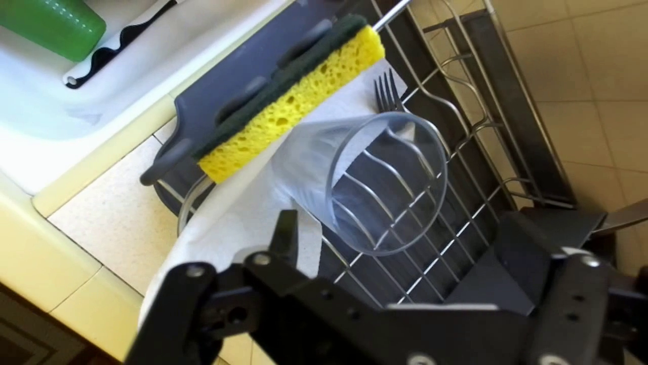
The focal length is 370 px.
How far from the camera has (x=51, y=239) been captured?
1.007 feet

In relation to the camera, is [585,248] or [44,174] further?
[585,248]

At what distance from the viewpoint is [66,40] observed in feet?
1.295

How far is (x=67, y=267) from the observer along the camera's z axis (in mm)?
315

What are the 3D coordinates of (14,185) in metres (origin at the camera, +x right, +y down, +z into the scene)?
(-0.254, 0.001, 0.303)

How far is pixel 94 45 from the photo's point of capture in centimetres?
41.7

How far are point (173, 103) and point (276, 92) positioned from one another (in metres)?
0.169

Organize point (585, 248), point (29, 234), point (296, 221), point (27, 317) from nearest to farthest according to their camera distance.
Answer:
point (296, 221), point (29, 234), point (585, 248), point (27, 317)

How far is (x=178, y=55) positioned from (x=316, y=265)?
0.320 metres

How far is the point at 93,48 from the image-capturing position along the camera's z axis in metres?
0.425

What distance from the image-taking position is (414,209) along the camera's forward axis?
41.7 centimetres

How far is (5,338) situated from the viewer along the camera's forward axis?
1.068m

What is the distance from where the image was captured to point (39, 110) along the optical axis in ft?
1.113

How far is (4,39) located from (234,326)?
475mm

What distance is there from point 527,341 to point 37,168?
379mm

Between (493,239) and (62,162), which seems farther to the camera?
(493,239)

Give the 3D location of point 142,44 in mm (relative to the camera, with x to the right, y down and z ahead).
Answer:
(-227, -173, 460)

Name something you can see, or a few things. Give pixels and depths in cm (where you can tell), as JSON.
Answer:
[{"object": "green cup", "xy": [61, 25], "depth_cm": 38.2}, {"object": "yellow-and-dark-green sponge", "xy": [294, 109], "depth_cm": 18.9}, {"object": "fork", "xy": [389, 96], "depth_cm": 35.7}, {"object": "dishrack", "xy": [425, 277], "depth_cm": 44.2}, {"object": "glass cup", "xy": [354, 182]}, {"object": "white sheet", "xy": [238, 222], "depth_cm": 22.7}]
